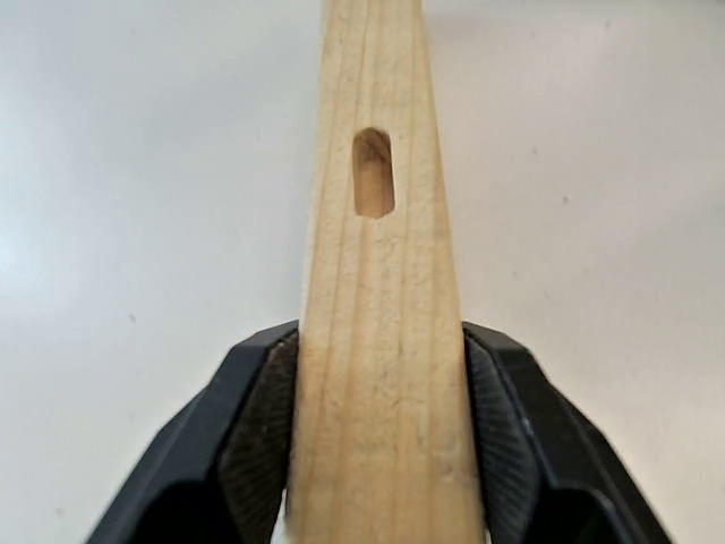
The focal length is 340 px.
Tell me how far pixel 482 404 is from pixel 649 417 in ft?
0.191

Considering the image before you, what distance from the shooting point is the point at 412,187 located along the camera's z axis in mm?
95

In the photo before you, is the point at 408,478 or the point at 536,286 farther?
the point at 536,286

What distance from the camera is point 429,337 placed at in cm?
8.0

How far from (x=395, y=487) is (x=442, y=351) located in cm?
3.0

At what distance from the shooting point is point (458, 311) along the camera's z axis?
8.3 centimetres

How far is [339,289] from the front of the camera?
86 millimetres

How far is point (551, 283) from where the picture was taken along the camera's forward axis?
11.1 cm

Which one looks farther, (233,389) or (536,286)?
(536,286)

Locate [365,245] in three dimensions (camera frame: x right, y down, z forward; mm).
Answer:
(-2, -14, 89)

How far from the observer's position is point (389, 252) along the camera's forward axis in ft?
0.290

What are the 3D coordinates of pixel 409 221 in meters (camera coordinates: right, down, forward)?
(0.009, -0.021, 0.091)

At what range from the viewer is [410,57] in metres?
0.110

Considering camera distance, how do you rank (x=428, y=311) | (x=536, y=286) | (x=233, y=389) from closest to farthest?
(x=233, y=389) < (x=428, y=311) < (x=536, y=286)

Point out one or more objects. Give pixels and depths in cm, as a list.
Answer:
- loose leg (380, 249): 8.9 cm

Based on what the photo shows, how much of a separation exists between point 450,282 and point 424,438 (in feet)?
0.120

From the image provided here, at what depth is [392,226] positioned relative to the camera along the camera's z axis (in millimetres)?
91

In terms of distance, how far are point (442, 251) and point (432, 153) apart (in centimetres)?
3.1
